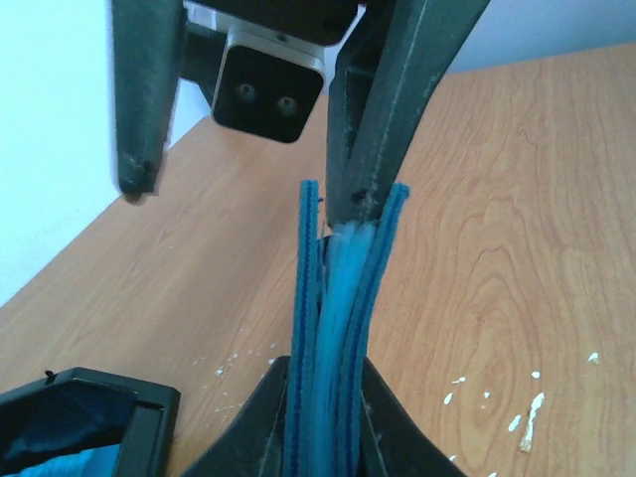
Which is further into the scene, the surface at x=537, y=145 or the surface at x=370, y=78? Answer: Probably the surface at x=537, y=145.
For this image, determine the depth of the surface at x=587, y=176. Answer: Roughly 319mm from the viewpoint.
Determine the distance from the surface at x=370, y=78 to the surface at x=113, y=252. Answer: Around 471mm, point to point.
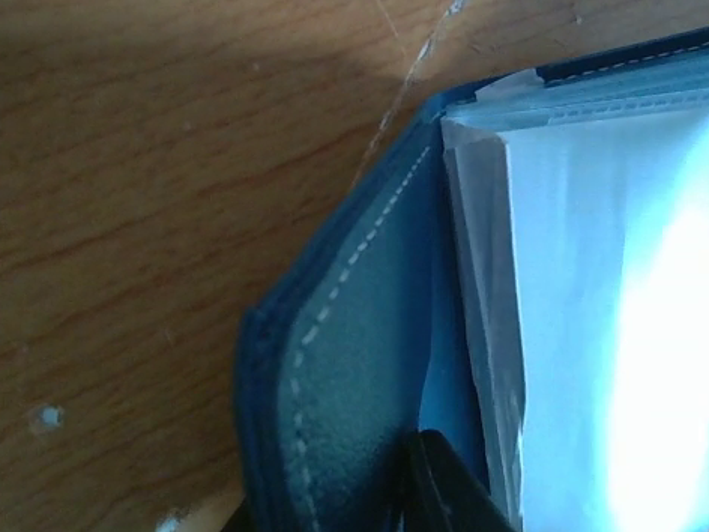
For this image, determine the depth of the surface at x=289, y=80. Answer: Roughly 91mm from the viewpoint.
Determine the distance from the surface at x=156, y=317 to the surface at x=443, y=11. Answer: Around 71mm, point to point.
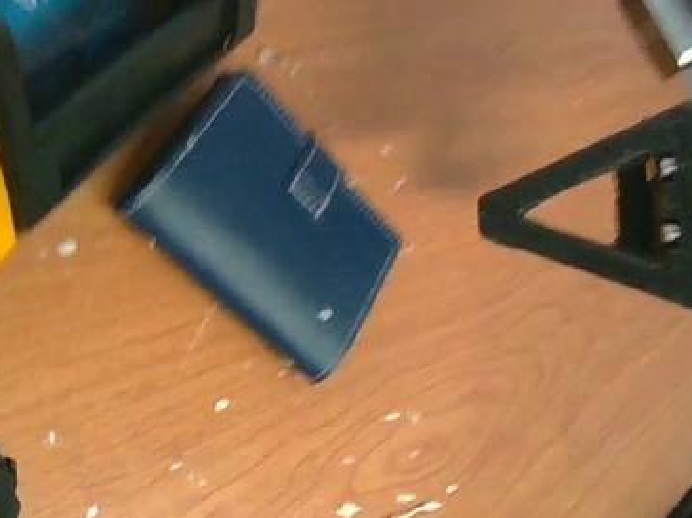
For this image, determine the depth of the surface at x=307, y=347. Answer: Roughly 289mm from the viewpoint.
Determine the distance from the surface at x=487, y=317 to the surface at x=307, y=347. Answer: Around 142mm, point to point.
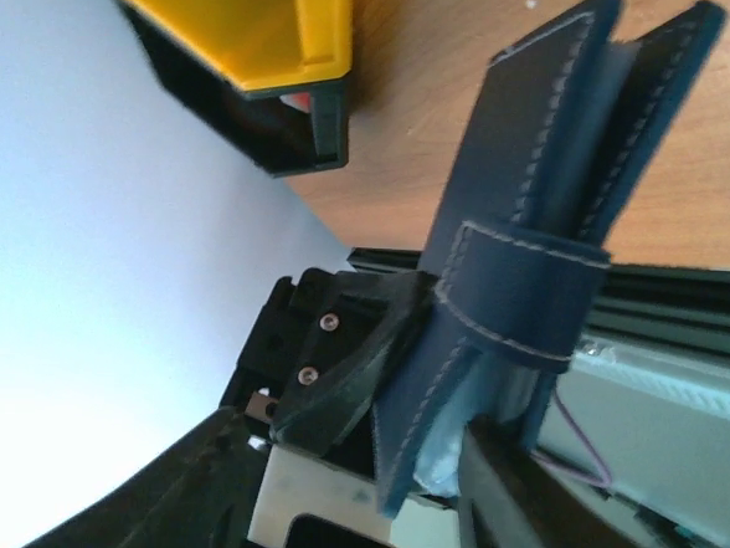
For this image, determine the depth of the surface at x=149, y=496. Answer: Roughly 63mm from the viewpoint.
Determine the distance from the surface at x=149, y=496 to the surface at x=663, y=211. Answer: Around 277mm, point to point.
